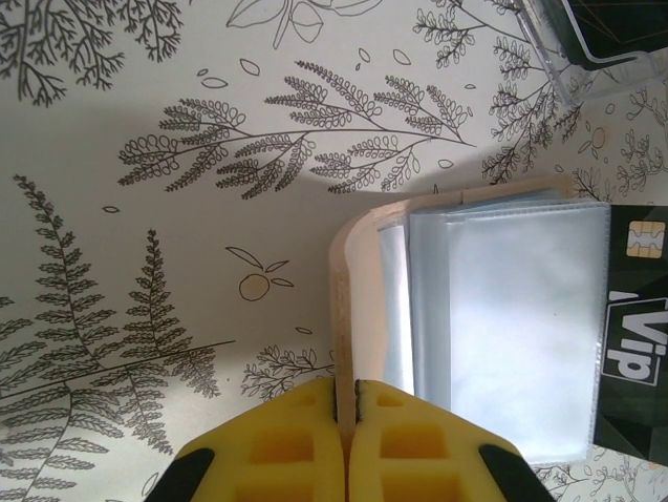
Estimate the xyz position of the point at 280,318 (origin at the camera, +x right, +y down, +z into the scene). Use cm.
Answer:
(-1.6, 2.0, 12.0)

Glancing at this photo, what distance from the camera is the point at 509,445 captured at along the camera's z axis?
0.206 feet

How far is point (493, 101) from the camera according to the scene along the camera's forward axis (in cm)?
14.4

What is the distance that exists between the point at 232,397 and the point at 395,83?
0.346ft

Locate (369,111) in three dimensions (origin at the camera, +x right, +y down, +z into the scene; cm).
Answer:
(1.1, -4.2, 12.2)

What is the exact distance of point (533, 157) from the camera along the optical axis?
0.517 ft

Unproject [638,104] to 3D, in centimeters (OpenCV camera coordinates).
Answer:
(13.9, -6.7, 18.3)

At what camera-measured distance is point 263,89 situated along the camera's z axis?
10.7cm

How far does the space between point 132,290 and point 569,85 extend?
173 millimetres

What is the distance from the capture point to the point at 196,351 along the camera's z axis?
0.11 meters

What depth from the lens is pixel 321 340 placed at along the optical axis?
0.13m

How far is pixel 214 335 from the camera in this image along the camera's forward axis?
0.368ft

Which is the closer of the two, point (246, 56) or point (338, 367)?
point (338, 367)

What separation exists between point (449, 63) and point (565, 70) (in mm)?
60

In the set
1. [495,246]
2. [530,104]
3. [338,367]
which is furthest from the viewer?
[530,104]

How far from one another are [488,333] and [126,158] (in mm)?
116

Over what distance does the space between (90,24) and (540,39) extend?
145 millimetres

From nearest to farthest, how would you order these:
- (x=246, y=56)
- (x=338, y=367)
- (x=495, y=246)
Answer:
(x=338, y=367), (x=246, y=56), (x=495, y=246)

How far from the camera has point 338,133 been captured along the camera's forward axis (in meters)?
0.12

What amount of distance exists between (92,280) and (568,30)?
17.2cm

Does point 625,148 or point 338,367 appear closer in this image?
point 338,367

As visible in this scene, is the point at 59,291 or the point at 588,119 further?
the point at 588,119

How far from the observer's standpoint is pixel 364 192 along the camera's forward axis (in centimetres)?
12.6
